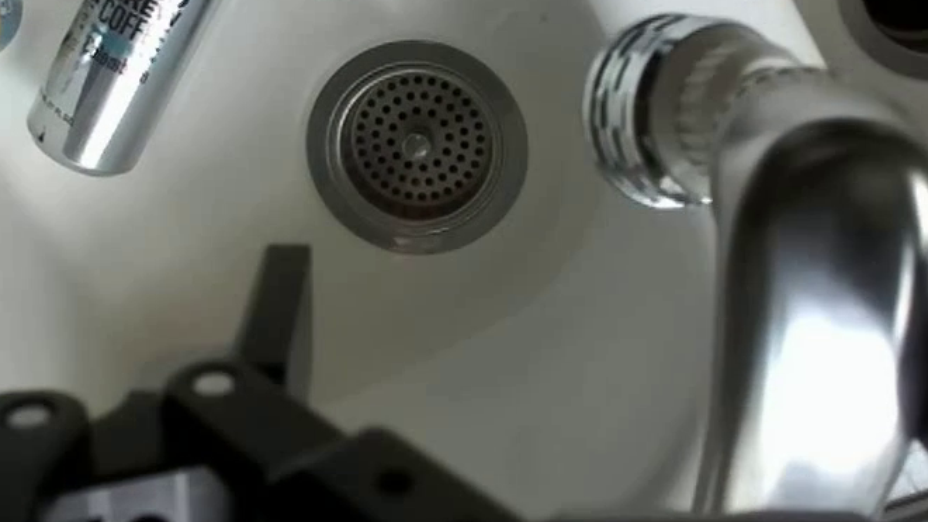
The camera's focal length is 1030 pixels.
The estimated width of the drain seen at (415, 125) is 11.4 centimeters.
